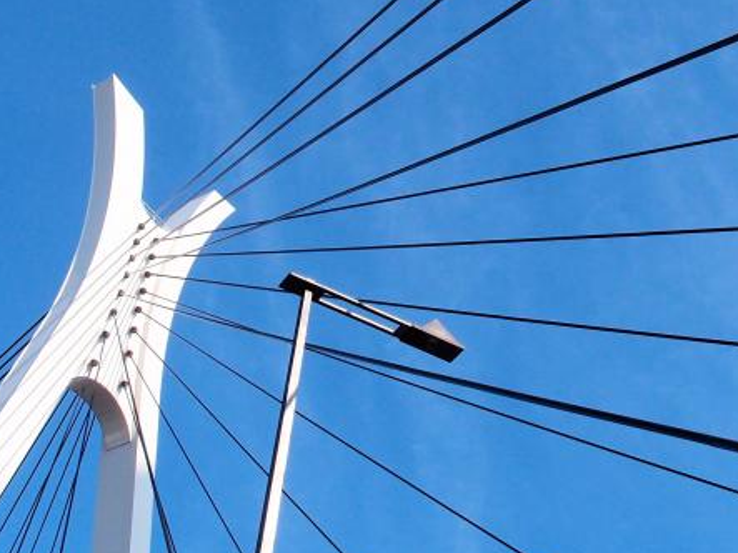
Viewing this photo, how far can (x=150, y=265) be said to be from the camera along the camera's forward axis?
16215 mm

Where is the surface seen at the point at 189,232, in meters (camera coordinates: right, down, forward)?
(-2.14, -0.53, 16.69)

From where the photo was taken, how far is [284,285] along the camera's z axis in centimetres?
1107

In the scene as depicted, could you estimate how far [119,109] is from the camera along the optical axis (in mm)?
16771

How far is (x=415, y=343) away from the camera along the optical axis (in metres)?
11.3

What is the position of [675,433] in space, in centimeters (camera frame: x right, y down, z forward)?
(193, 99, 875)

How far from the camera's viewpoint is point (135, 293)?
52.0 feet

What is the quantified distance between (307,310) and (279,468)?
1826mm

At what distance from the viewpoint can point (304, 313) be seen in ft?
36.2

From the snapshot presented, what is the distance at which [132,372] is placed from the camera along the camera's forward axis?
1522 centimetres

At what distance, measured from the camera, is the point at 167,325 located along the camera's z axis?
15.8 metres

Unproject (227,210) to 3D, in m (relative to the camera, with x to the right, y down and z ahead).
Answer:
(-1.73, -0.81, 17.15)

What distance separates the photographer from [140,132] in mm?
16989
